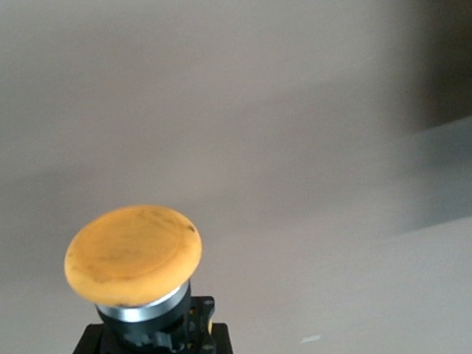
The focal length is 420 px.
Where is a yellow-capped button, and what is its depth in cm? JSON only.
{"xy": [138, 252], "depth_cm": 11.5}
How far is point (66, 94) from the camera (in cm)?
21.2
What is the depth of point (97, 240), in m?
0.120
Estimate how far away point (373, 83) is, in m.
0.217
